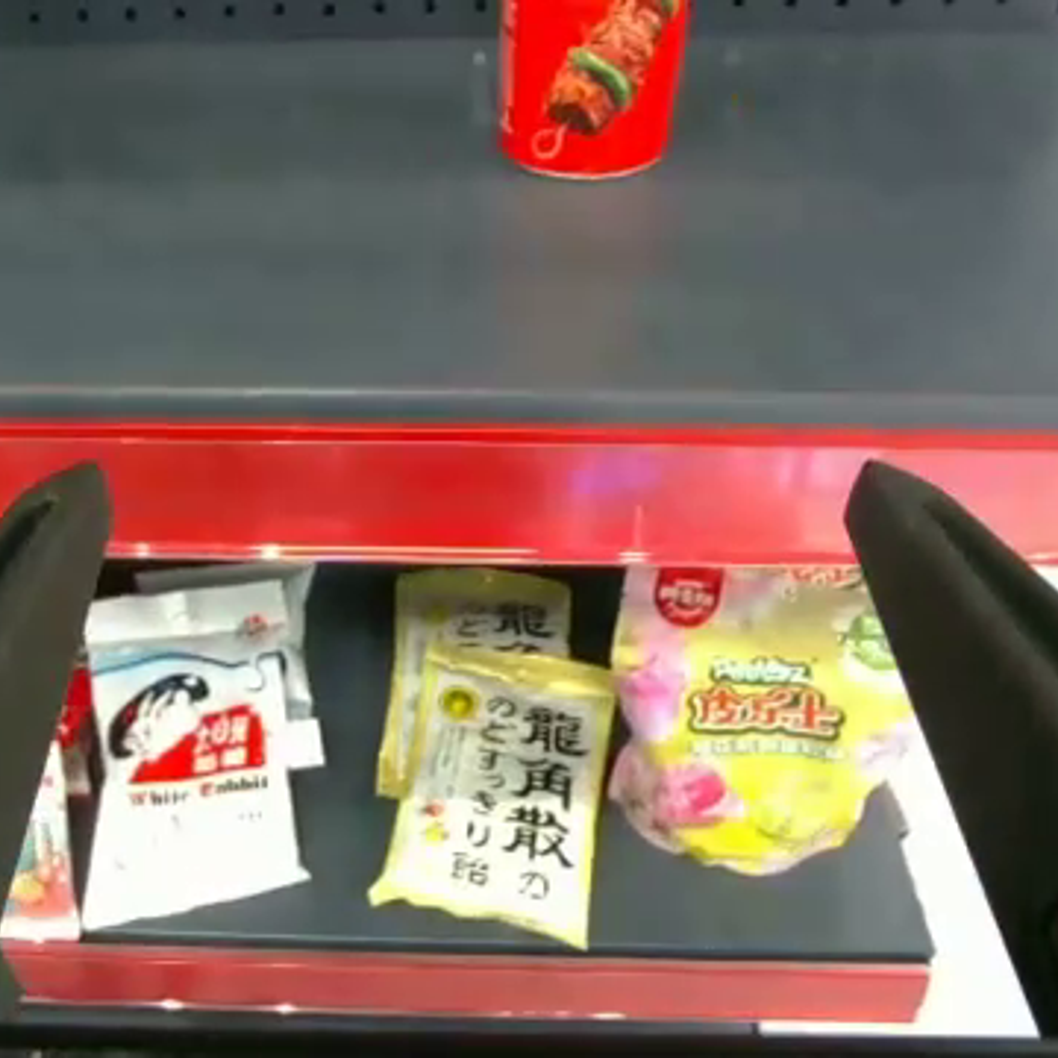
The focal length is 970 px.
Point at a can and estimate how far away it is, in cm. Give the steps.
Location: (589, 48)
Opposite edges: (504, 89), (674, 89)
Apparent size = 674 - 504 = 170 px
True size: about 6.2 cm
Depth = focal length * true size / apparent size = 970 * 6.2 / 170 = 35.4 cm
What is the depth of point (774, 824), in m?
0.585
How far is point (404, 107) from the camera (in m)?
0.425
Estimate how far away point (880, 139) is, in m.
0.390
